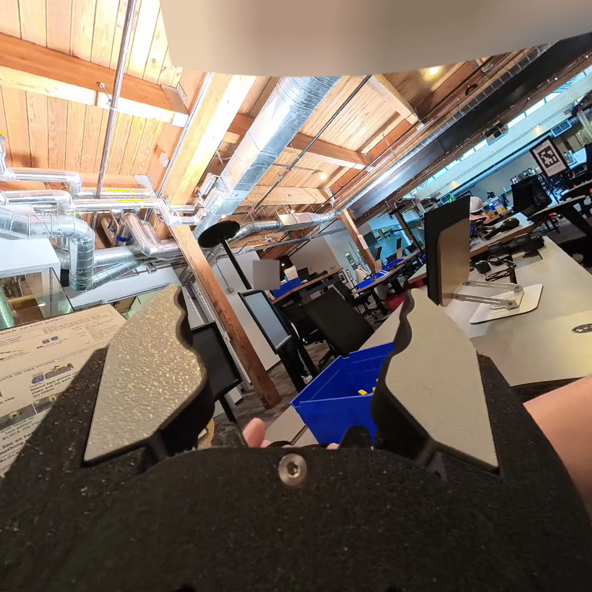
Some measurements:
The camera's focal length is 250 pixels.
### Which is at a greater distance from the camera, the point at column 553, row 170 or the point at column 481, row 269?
The point at column 553, row 170

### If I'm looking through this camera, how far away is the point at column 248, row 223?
4.62m

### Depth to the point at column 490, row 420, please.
0.06m

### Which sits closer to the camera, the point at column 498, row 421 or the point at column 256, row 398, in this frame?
The point at column 498, row 421

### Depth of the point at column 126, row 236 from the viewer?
3.42m

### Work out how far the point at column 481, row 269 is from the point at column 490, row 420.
1.52m

